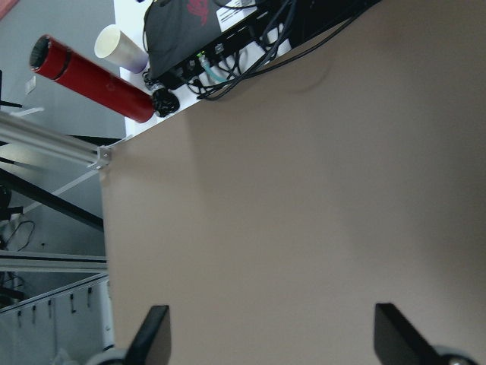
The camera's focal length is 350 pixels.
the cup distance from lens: 69.3 cm.
